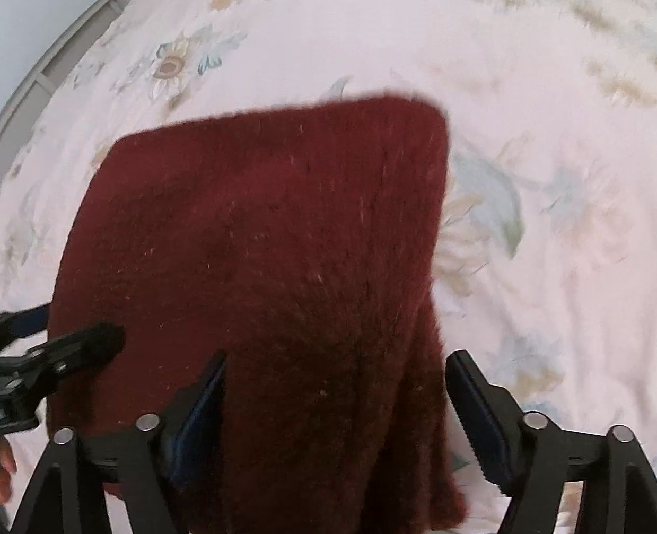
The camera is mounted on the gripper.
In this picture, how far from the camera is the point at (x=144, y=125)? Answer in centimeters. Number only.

31.7

